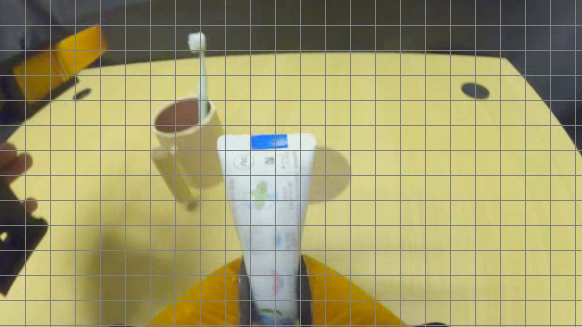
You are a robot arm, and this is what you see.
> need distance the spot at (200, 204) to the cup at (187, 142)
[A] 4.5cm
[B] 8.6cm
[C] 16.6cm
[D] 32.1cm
B
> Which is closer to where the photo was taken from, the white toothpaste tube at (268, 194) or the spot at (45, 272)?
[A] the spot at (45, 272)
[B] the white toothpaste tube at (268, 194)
B
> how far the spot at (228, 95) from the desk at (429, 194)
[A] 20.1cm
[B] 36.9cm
B
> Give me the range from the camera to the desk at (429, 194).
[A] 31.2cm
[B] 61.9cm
A
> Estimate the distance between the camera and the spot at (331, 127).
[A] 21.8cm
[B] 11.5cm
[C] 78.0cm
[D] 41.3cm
D
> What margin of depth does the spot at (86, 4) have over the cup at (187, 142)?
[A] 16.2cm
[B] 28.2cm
B
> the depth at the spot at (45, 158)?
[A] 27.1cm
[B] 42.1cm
B
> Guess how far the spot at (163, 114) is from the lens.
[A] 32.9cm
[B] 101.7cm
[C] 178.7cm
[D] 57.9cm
A
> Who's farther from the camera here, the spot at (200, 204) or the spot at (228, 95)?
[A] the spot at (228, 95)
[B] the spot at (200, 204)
A
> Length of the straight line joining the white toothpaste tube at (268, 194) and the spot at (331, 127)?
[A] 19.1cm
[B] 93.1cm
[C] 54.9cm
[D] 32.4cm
D
